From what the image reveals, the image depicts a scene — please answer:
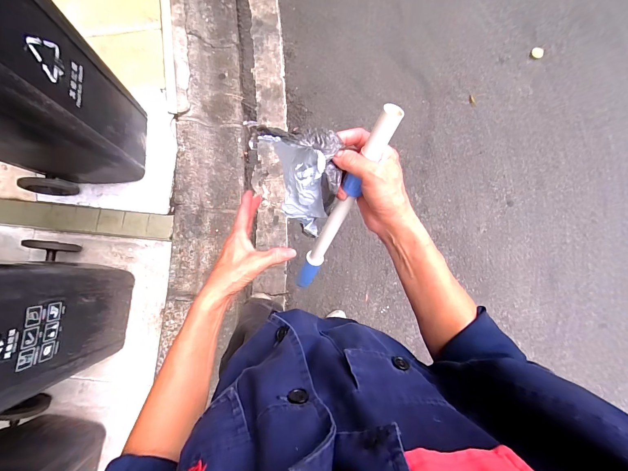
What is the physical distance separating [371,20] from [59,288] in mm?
1638

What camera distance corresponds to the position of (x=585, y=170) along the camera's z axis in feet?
4.418

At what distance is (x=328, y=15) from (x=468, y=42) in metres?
0.667

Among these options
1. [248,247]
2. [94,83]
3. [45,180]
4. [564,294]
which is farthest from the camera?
[564,294]

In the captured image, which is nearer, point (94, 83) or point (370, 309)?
point (94, 83)

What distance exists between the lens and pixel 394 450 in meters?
0.170

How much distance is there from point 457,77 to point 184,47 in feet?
4.069

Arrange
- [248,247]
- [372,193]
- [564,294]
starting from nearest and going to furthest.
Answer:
[372,193]
[248,247]
[564,294]

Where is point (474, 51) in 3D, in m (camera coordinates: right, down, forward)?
(0.750, -0.861, 1.422)

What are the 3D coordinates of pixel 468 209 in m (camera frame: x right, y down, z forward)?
(0.704, -0.118, 1.390)

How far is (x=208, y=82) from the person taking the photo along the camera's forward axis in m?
1.402

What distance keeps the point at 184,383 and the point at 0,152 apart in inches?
47.74

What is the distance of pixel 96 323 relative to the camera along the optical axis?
3.498 feet

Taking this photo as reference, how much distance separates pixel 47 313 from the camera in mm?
836

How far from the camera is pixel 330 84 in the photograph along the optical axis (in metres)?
1.430

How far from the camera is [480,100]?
1.414 meters

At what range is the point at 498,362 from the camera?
25.4 cm

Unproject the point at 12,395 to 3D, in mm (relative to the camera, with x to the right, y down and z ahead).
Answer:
(-748, 397, 756)

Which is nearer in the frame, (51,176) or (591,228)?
(51,176)

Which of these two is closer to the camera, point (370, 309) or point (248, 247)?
point (248, 247)

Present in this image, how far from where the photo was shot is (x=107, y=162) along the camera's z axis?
3.663 ft

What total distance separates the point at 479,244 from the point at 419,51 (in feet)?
3.113

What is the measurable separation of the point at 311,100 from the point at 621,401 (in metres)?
1.813
